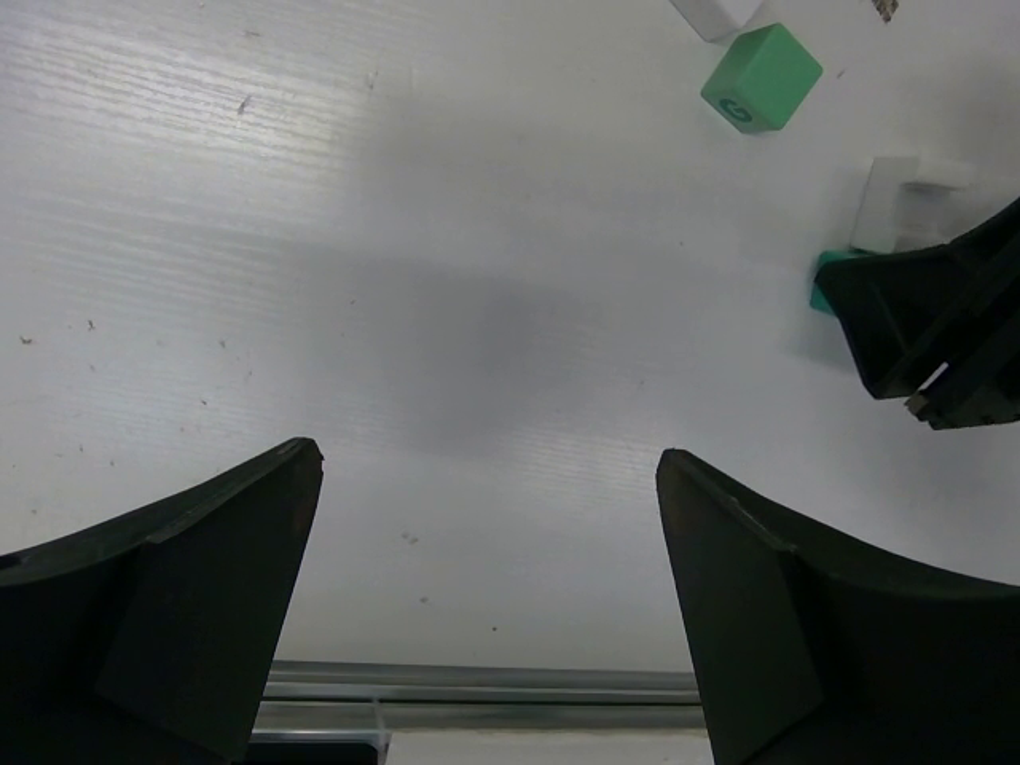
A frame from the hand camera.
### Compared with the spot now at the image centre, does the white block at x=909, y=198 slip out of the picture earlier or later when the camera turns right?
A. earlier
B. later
B

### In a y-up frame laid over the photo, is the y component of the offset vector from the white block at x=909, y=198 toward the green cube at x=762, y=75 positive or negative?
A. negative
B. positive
B

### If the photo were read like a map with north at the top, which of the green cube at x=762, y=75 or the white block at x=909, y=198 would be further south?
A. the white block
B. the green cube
A

